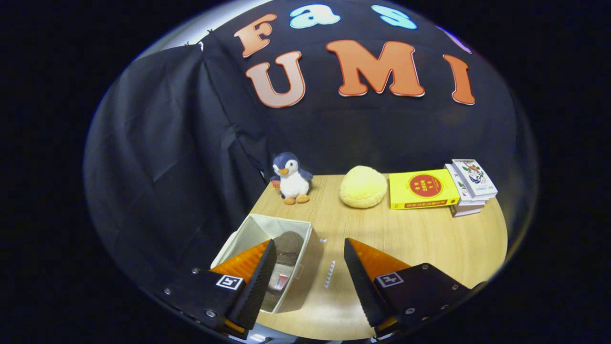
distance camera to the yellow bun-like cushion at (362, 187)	0.499 meters
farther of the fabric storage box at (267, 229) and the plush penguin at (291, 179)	the plush penguin
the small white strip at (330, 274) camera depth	0.369 meters
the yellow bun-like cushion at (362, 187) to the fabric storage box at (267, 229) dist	0.341 meters
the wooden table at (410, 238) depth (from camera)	0.380 meters
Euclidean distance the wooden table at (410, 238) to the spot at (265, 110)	0.941 meters
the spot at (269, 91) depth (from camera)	0.672 meters
